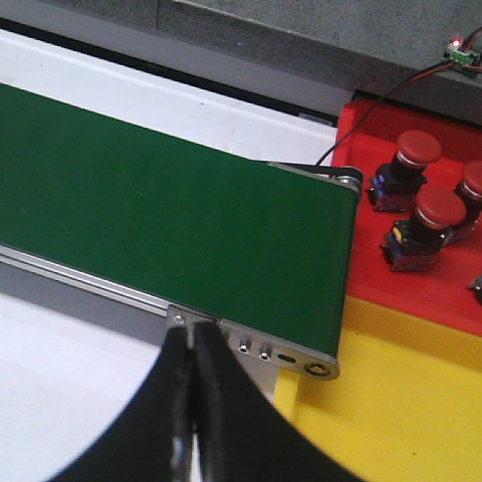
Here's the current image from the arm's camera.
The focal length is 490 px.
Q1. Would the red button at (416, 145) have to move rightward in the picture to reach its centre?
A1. No.

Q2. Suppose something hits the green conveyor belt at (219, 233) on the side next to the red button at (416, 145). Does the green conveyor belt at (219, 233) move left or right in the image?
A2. Left.

